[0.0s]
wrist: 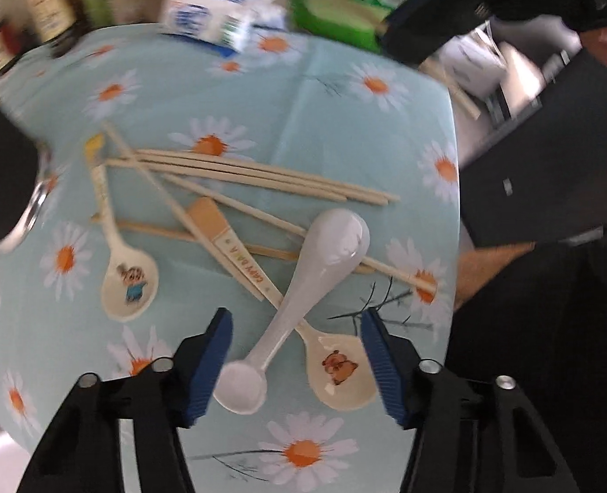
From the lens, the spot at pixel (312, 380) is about 15.3 centimetres away.
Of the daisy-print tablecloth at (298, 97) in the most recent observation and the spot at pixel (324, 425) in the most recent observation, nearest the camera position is the spot at pixel (324, 425) in the most recent observation.
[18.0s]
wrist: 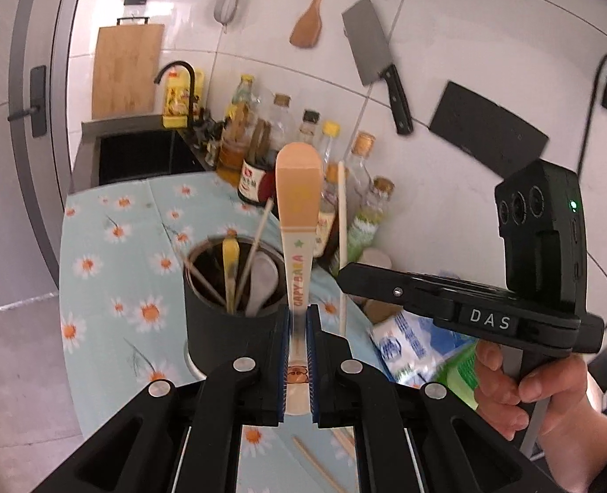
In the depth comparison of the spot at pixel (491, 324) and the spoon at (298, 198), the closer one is the spoon at (298, 198).
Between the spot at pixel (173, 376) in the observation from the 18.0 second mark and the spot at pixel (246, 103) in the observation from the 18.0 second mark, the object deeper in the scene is the spot at pixel (246, 103) in the observation from the 18.0 second mark.
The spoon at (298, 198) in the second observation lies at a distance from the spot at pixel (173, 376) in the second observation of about 32.1 centimetres.
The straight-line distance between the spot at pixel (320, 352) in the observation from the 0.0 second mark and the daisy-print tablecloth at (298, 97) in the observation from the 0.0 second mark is 19.2 centimetres.
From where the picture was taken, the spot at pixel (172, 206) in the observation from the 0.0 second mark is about 16.6 centimetres away.
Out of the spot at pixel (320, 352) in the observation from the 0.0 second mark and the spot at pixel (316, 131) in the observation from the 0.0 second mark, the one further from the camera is the spot at pixel (316, 131) in the observation from the 0.0 second mark.
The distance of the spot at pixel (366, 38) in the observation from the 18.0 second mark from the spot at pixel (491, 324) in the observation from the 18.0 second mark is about 49.4 centimetres.
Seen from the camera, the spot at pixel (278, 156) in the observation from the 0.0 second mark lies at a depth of 18.5 centimetres.
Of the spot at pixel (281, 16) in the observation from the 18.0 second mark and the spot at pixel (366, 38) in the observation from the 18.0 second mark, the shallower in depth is the spot at pixel (366, 38) in the observation from the 18.0 second mark.
